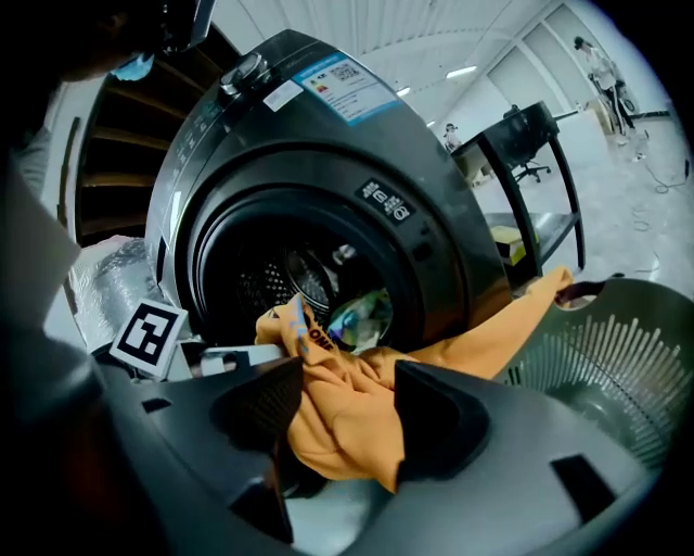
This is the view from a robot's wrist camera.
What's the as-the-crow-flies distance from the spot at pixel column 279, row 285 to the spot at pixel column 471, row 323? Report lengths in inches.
24.9 in
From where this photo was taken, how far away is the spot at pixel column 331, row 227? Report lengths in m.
0.170 m
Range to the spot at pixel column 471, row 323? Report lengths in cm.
18.0 cm
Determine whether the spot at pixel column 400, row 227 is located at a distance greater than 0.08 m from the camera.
Yes
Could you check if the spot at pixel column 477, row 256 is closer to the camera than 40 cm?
Yes
